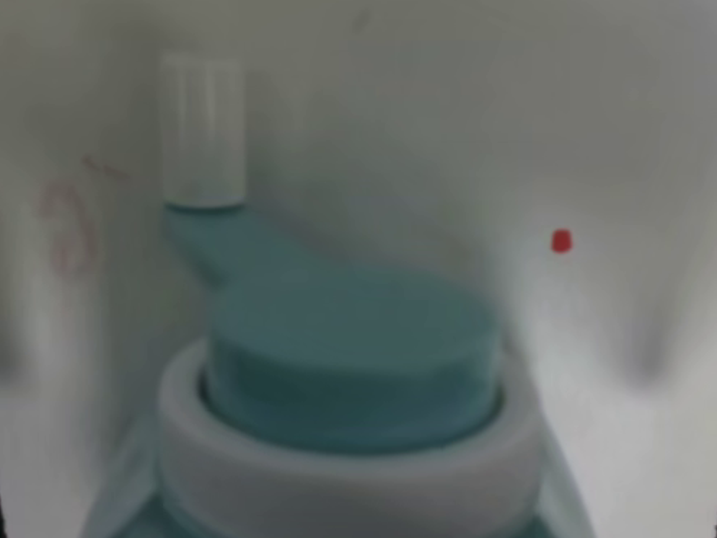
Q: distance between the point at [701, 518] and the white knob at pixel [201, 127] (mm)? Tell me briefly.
Around 112 mm, point to point.

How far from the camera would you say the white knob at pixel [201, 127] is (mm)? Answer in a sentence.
I'd say 135 mm.

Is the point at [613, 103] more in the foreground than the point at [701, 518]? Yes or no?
yes

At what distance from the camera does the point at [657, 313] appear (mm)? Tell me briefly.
Maybe 148 mm.

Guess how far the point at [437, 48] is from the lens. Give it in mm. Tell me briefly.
134 mm.

